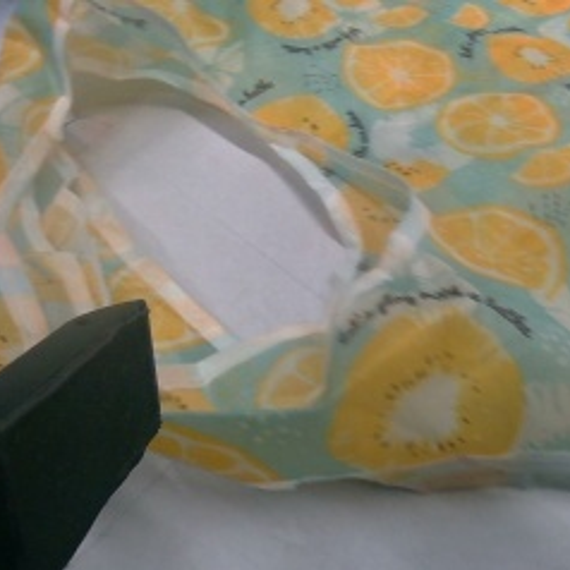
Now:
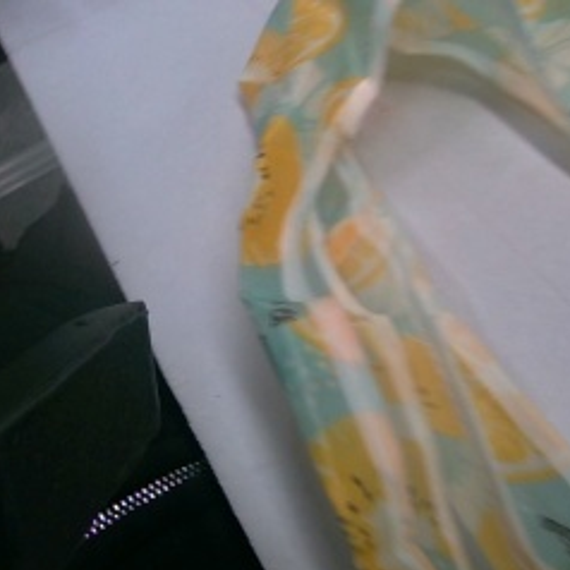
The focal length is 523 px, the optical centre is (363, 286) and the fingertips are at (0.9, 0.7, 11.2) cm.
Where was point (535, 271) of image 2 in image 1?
[213, 218]
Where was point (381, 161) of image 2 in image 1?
[103, 162]
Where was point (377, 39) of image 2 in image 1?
[60, 63]
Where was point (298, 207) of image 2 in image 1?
[6, 192]
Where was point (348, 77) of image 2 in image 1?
[48, 96]
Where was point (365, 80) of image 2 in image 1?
[62, 96]
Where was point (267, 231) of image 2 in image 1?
out of view
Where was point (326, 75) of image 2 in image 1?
[22, 93]
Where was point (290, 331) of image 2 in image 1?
out of view
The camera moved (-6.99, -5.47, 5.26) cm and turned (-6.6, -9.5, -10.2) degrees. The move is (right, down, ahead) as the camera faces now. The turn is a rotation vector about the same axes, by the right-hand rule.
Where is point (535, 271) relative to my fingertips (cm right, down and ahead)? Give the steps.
In image 1: (213, 218)
Lens distortion: small
Corrected for the turn = (213, 218) rotated by (6.6, 9.5, 10.2) degrees = (320, 141)
Disparity in x = 320 - 535 = -215 px
Pixels from centre = 320 - 363 = -43 px
Depth = (focal length * move right - pixels from centre * move ahead) / disparity = (523 * (-6.99) - (-43) * 5.26) / (-215) = (-3655.77 - (-226.18)) / (-215) = -3429.59 / (-215) = 16.0 cm
Right of the camera = (x - centre x) * depth / focal length = (535 - 363) * 16.0 / 523 = 5.3 cm
Down from the camera = (y - centre y) * depth / focal length = (271 - 286) * 16.0 / 523 = -0.5 cm
Offset = (right, down, depth) - fingertips = (5.3, -0.5, 16.0) - (0.9, 0.7, 11.2) = (4.4, -1.2, 4.8) cm
Between the fingers? no
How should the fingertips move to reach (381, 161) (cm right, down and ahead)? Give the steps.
In image 1: (103, 162)
Lens distortion: small
Corrected for the turn = (103, 162) rotated by (6.6, 9.5, 10.2) degrees = (226, 70)
Disparity in x = 226 - 381 = -155 px
Pixels from centre = 226 - 363 = -137 px
Depth = (focal length * move right - pixels from centre * move ahead) / disparity = (523 * (-6.99) - (-137) * 5.26) / (-155) = (-3655.77 - (-720.62)) / (-155) = -2935.15 / (-155) = 18.9 cm
Right of the camera = (x - centre x) * depth / focal length = (381 - 363) * 18.9 / 523 = 0.7 cm
Down from the camera = (y - centre y) * depth / focal length = (161 - 286) * 18.9 / 523 = -4.5 cm
Offset = (right, down, depth) - fingertips = (0.7, -4.5, 18.9) - (0.9, 0.7, 11.2) = (-0.2, -5.2, 7.7) cm
Between the fingers? no
